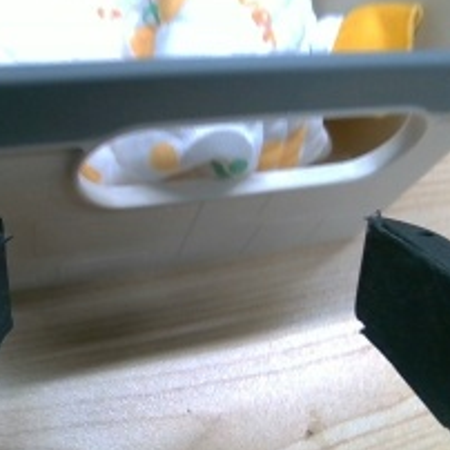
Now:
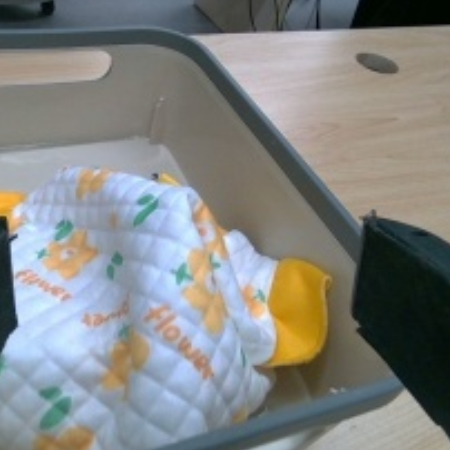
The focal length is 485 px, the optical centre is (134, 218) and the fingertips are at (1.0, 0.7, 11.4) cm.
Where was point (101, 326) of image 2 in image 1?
[119, 18]
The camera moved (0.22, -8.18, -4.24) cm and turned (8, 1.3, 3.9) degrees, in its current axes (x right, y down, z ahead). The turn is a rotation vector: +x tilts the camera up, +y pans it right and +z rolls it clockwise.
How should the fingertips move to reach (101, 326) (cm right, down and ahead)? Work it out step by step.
Match in image 1: (119, 18)
Lens distortion: small
Corrected for the turn = (119, 18) rotated by (-8, -1.3, -3.9) degrees = (98, 95)
Disparity in y = 95 − 326 = -231 px
Pixels from centre = 95 − 218 = -123 px
Depth = (focal length × move down − pixels from centre × move ahead) / disparity = (485 × (-8.18) − (-123) × (-4.24)) / (-231) = (-3967.3 − 521.52) / (-231) = -4488.82 / (-231) = 19.4 cm
Right of the camera = (x − centre x) × depth / focal length = (101 − 134) × 19.4 / 485 = -1.3 cm
Down from the camera = (y − centre y) × depth / focal length = (326 − 218) × 19.4 / 485 = 4.3 cm
From the fingertips = (right, down, depth) − fingertips = (-1.3, 4.3, 19.4) − (1.0, 0.7, 11.4) = (-2.3, 3.6, 8.0) cm
Between the fingers? no
